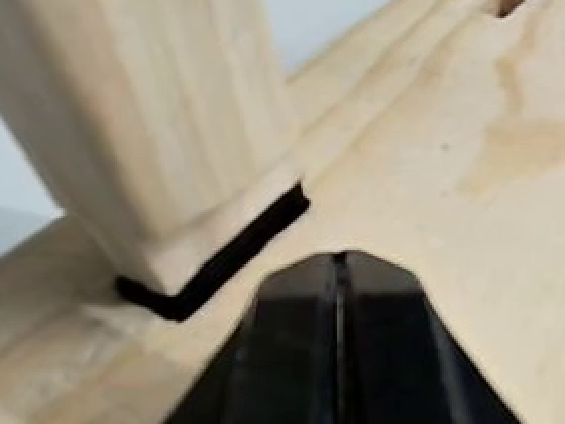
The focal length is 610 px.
Pick the farther one: the spot at pixel <85, 360> or the spot at pixel <366, 85>. Of the spot at pixel <85, 360> and the spot at pixel <366, 85>, the one sitting further away is the spot at pixel <366, 85>.
Work out how far the spot at pixel <204, 279> is from the camera's viewpoint. Measure in inches. The z-distance from the camera to the spot at pixel <204, 279> is 4.0 in.
Is the spot at pixel <214, 144> located more distant from the camera compared to the spot at pixel <271, 186>? Write 1 for yes and 0 for no. 0
